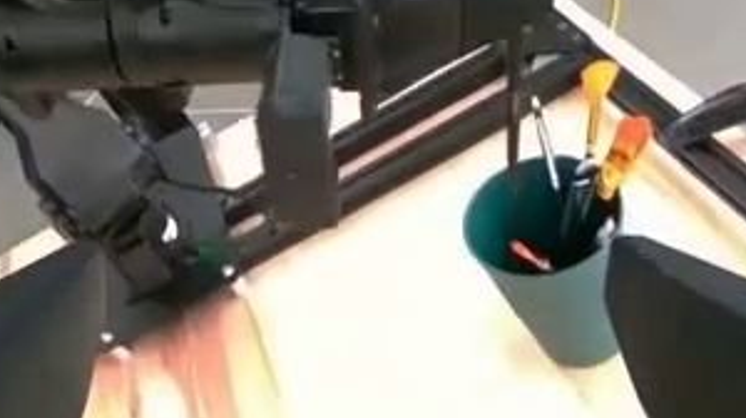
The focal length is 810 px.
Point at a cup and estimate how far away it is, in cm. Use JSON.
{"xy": [513, 212], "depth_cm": 44.9}
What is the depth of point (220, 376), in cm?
56.9
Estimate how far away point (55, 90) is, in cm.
30.8
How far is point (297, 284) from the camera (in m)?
0.600
